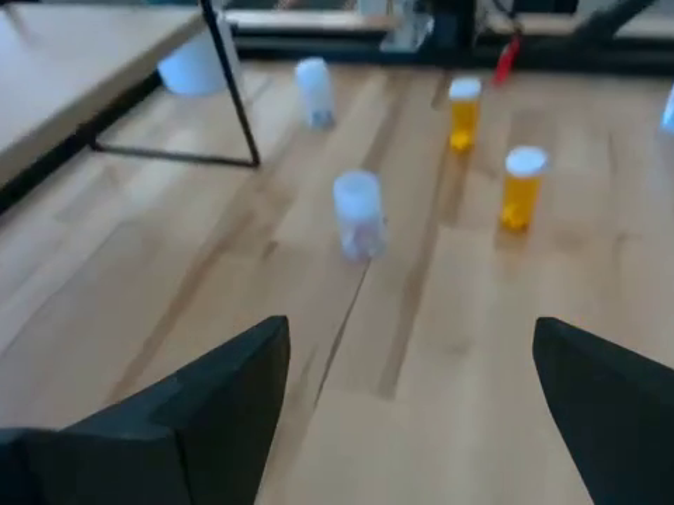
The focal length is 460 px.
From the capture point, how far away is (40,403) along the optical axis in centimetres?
29.7

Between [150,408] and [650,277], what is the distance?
336mm

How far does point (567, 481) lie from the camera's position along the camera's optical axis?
0.219 meters

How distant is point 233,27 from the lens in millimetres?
656

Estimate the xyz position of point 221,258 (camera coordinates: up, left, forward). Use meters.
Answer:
(-0.005, 0.090, 0.367)

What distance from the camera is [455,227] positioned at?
35.6 centimetres

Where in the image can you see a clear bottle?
[357,212]

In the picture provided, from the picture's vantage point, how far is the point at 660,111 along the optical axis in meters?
0.429

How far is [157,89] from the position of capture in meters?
0.598

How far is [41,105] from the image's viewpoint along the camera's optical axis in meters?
0.266

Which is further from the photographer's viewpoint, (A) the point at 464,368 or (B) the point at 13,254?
(B) the point at 13,254

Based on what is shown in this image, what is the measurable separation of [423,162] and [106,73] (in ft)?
0.852

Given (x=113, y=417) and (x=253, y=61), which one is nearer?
(x=113, y=417)

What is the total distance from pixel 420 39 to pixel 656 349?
1.449 feet

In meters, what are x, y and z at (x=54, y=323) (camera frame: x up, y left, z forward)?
(-0.051, 0.204, 0.343)

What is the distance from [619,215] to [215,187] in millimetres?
350

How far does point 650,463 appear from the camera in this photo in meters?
0.064

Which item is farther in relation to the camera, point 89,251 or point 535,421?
point 89,251
